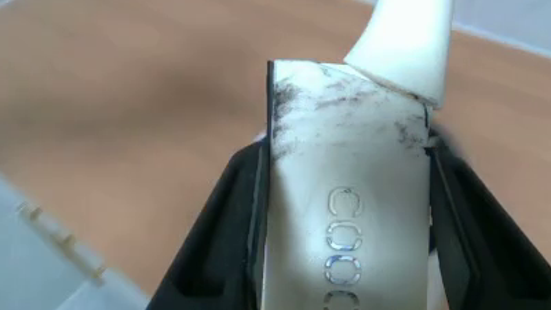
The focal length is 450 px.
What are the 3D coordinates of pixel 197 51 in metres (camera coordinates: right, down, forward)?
(-0.131, -0.176, 0.797)

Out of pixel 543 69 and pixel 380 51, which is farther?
pixel 543 69

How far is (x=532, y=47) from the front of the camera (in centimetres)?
63.7

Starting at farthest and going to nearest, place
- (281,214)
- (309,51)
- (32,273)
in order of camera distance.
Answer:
(32,273), (309,51), (281,214)

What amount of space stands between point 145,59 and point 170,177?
0.29 metres

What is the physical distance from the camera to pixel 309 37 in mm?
784

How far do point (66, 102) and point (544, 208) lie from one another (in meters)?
0.70

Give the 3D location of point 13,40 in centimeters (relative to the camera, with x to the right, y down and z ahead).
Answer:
(-49.4, -21.6, 90.7)

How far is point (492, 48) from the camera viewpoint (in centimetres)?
67.7

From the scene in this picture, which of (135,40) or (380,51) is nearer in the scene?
(380,51)

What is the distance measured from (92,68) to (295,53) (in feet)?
1.15

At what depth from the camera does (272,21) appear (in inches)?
33.03

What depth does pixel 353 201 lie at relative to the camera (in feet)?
0.41

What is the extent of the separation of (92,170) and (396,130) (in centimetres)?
56.7

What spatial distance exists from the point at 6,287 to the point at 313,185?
1.29 metres

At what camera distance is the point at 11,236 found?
1.13 metres

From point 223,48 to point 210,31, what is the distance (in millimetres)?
72

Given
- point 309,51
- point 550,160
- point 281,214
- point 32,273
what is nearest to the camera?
point 281,214

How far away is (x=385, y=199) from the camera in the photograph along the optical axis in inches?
4.90

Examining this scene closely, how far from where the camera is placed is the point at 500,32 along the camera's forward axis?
660mm

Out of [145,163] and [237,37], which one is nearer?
[145,163]

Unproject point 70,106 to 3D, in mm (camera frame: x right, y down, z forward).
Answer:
(-315, -74, 732)

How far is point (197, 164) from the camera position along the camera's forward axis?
60.5 centimetres
